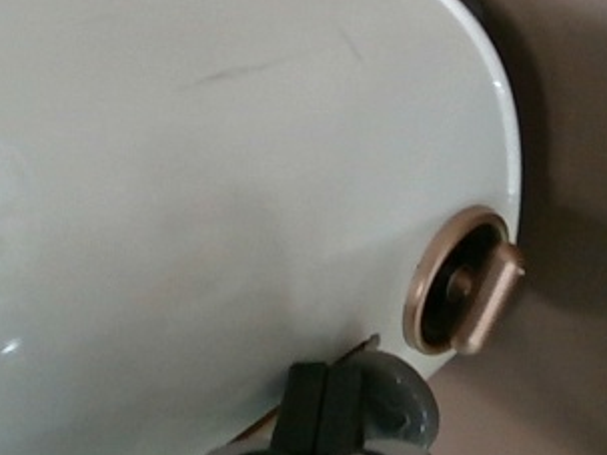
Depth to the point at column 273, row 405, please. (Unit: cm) 15.8
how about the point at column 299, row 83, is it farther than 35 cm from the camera No
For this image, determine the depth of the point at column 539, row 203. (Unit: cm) 21.0
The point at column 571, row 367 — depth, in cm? 22.8
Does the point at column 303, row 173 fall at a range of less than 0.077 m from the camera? No
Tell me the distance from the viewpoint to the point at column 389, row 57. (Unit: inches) 6.7
